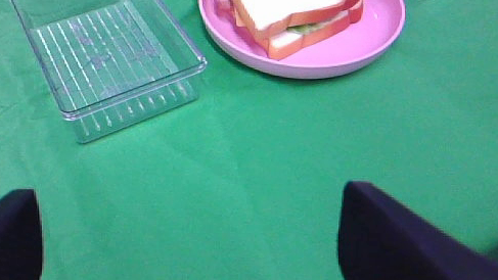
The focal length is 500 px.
- Euclidean distance to the plate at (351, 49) from fingertips: 43.2 cm
